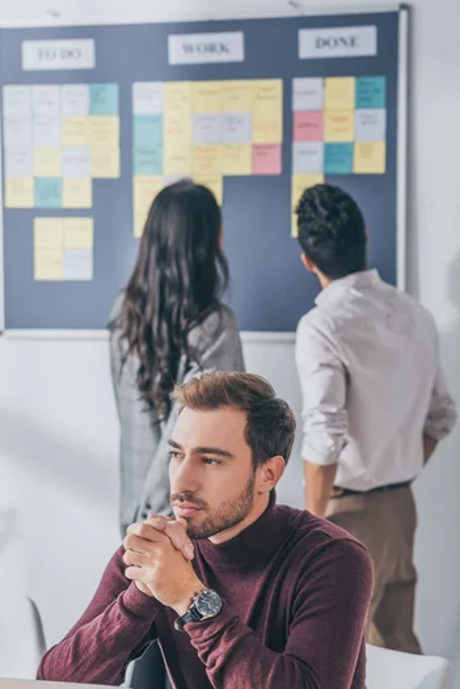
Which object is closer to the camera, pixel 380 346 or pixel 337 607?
pixel 337 607

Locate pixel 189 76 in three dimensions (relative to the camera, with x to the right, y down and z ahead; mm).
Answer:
(-118, -780, 3410)

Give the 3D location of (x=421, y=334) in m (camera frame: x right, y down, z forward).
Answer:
(0.51, -0.03, 3.13)

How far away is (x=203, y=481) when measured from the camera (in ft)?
6.35

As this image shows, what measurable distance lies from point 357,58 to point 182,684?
1.96 metres

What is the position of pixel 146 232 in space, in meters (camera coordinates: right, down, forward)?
(-0.23, -0.31, 3.24)

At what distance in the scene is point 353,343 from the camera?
305 cm

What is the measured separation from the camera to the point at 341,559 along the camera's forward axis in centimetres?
187

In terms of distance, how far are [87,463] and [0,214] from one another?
0.80 meters

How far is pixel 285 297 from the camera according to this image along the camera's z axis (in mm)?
3381

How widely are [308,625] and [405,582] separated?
1.49 metres

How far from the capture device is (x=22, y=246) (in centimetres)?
354

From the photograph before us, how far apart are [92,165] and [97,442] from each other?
83 centimetres

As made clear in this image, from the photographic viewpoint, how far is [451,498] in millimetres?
3322

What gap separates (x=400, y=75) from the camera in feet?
10.7

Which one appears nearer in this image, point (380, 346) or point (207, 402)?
point (207, 402)

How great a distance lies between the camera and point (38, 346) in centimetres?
354

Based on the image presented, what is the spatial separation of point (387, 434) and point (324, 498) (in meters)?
0.24

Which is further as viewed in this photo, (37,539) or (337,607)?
(37,539)

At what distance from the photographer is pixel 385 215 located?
130 inches

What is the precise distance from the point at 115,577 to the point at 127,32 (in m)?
1.94
